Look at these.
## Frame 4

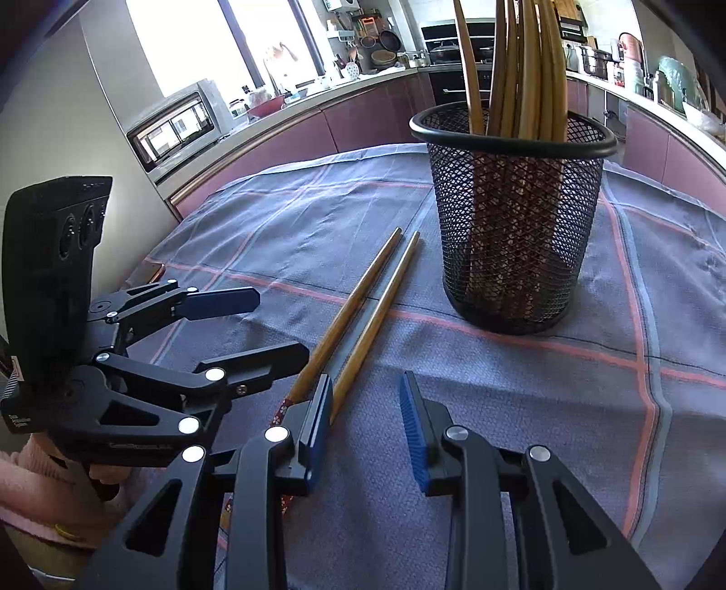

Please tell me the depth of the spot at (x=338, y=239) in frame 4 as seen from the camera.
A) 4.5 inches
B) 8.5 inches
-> B
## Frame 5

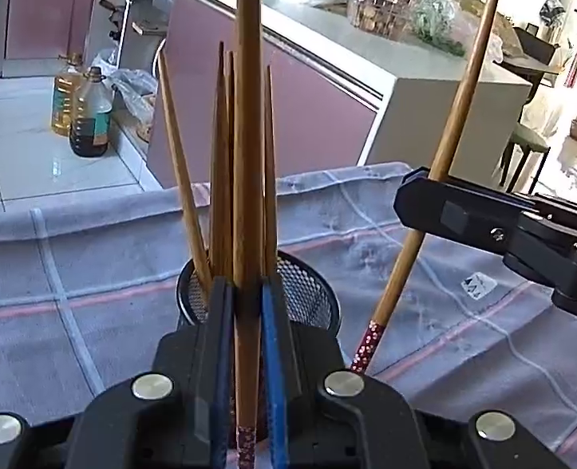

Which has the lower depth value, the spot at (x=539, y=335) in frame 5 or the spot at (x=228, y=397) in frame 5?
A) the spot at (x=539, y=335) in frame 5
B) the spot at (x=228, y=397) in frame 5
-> B
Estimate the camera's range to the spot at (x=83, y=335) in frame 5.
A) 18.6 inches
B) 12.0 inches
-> B
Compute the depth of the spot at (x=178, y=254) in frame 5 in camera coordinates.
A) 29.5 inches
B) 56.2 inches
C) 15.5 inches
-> C
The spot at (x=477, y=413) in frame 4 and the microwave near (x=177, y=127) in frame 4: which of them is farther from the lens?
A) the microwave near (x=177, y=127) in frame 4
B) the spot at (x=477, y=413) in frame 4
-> A
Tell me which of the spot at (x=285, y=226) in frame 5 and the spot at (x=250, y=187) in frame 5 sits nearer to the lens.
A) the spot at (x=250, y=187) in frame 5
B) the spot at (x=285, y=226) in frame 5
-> A
